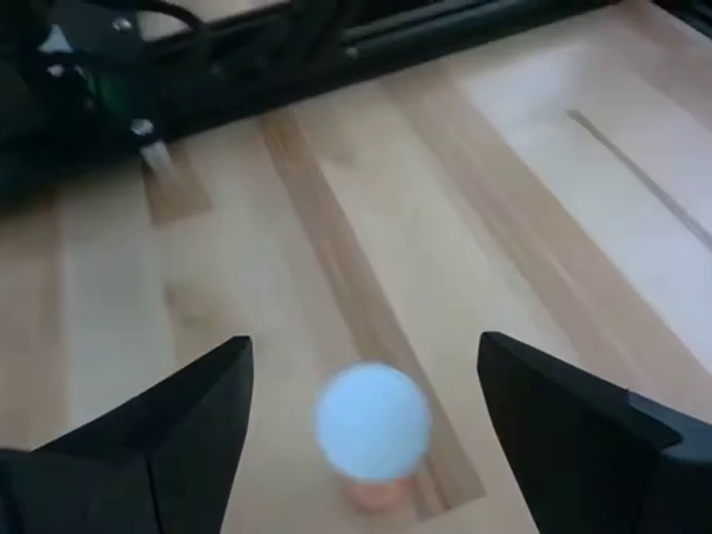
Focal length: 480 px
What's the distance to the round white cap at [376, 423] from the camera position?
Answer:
roughly 10.7 cm
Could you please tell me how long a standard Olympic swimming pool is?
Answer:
50 metres
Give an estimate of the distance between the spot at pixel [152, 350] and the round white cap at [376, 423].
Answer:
roughly 11.8 cm
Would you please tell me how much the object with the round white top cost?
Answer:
Can't tell from the photo
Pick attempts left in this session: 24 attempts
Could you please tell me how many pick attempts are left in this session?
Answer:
24 attempts
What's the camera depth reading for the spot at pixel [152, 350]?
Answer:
roughly 18.7 cm
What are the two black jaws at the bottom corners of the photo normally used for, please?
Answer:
Gripping and holding objects
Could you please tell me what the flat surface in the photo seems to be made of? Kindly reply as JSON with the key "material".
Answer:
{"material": "wood"}
